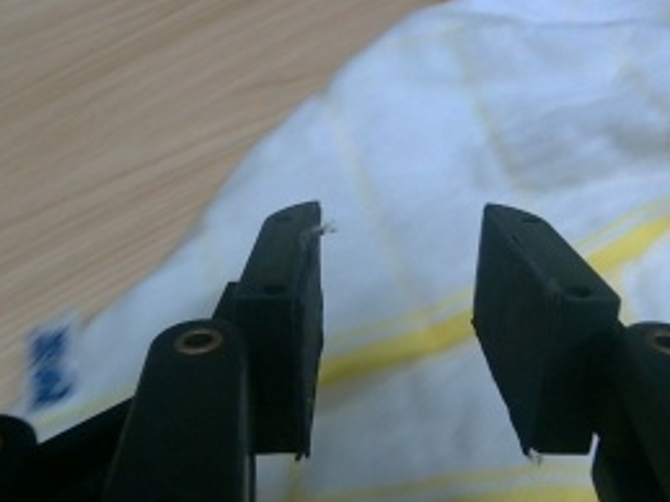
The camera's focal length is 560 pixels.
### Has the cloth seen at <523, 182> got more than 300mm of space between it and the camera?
nope

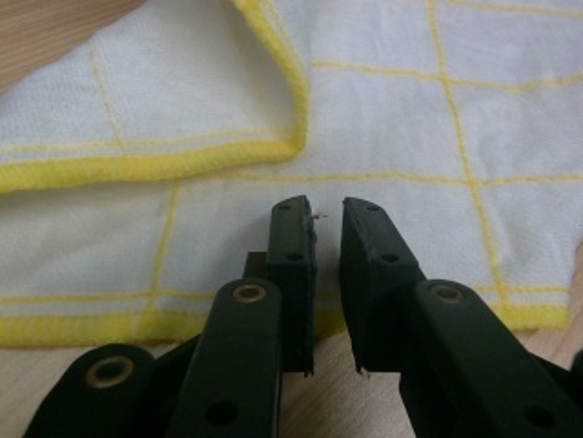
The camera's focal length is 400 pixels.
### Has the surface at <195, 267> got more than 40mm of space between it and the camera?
yep

